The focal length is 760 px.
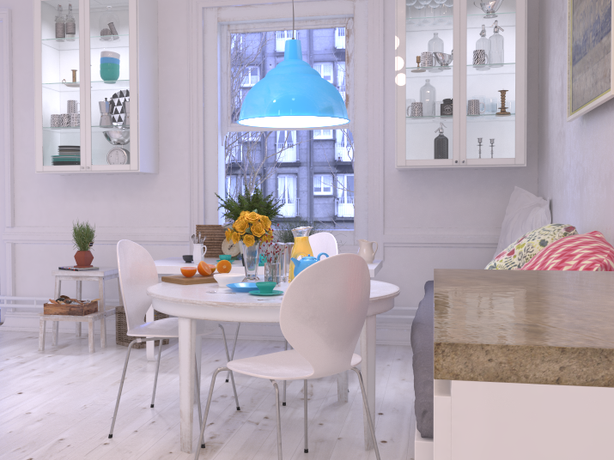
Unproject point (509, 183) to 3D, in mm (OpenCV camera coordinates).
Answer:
(1390, -323, 5340)

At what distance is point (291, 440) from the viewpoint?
3243mm

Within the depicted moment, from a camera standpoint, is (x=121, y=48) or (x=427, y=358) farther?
(x=121, y=48)

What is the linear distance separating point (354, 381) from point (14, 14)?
3.97 meters

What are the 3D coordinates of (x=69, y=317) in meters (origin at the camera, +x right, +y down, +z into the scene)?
(-1.61, 0.59, 5.09)

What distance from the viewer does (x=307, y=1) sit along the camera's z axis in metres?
5.55

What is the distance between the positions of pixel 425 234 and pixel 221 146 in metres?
1.67

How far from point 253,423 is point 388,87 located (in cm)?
286

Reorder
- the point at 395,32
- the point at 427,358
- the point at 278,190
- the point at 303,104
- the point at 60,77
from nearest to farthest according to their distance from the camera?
the point at 427,358
the point at 303,104
the point at 395,32
the point at 60,77
the point at 278,190

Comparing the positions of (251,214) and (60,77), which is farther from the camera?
(60,77)

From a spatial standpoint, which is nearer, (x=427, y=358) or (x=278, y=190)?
(x=427, y=358)

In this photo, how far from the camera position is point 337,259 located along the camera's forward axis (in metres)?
2.50

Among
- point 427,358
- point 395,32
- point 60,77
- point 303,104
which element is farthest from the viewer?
point 60,77

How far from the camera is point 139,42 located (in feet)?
17.5

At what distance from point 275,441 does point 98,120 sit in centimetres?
307

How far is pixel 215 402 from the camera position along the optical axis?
151 inches

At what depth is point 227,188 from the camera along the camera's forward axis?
9.11 metres

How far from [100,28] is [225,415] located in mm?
3120

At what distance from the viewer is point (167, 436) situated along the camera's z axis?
3.28 m

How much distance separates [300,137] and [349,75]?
334 cm

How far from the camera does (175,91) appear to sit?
5.71m

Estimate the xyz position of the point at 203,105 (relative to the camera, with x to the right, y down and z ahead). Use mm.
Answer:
(-782, -934, 5683)

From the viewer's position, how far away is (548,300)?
133 cm
